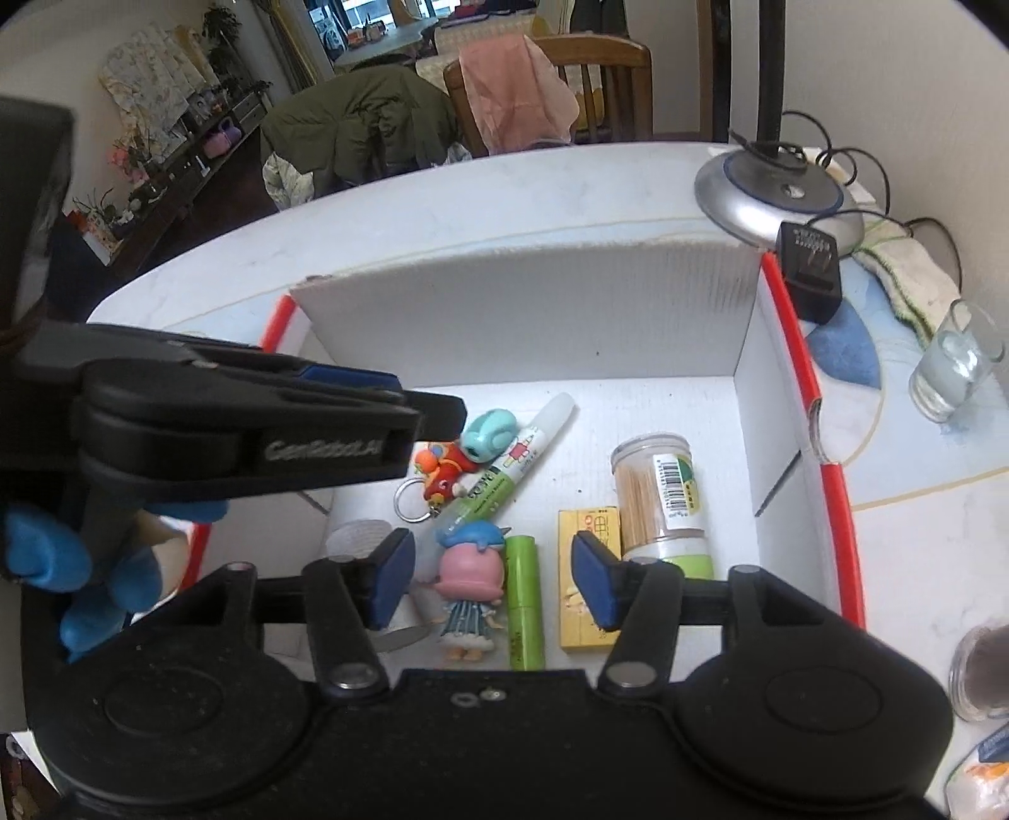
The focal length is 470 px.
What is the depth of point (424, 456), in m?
0.286
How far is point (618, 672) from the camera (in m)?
0.058
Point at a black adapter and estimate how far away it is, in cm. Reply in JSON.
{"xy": [811, 272], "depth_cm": 26.7}
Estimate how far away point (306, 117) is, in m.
0.961
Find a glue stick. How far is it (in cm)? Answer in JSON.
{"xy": [511, 461], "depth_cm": 26.8}
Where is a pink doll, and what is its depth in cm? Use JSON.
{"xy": [473, 581], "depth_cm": 22.7}
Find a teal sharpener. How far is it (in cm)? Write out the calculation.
Pixel: (487, 434)
Edge pixels: (466, 455), (513, 414)
Size in pixels = √((513 - 466)² + (455 - 414)²) = 62 px
Physical size ≈ 3.6 cm
Distance = focal length · physical size / size in pixels = 470 · 3.6 / 62 = 27.3 cm
